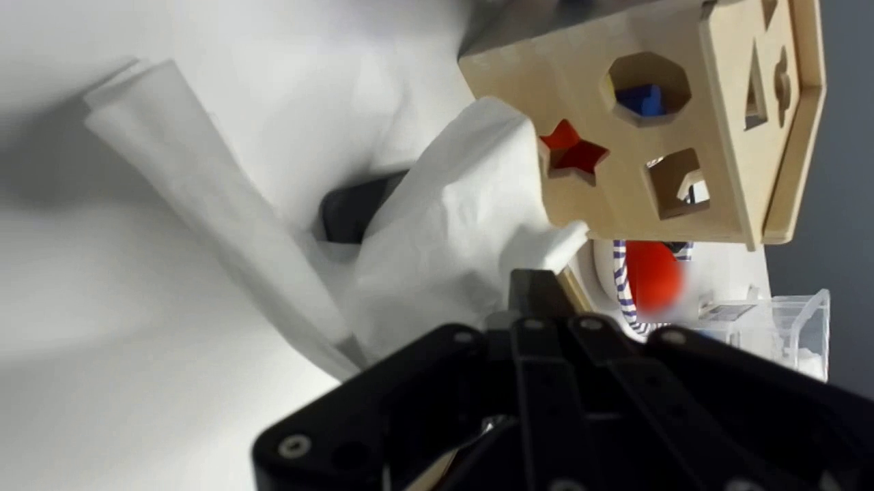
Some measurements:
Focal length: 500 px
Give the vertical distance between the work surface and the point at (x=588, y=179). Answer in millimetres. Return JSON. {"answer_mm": 48}
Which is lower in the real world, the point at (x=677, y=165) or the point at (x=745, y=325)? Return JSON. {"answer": "point at (x=745, y=325)"}
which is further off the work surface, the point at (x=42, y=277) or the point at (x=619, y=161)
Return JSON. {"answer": "point at (x=619, y=161)"}
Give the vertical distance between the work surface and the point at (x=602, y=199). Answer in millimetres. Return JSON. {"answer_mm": 52}
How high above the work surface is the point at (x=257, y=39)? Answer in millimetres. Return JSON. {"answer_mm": 0}
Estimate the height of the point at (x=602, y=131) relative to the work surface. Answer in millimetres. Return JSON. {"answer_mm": 68}
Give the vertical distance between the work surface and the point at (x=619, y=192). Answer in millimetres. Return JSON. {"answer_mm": 64}
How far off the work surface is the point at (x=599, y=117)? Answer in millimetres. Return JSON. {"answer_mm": 69}
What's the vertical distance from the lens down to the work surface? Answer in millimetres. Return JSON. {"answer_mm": 185}
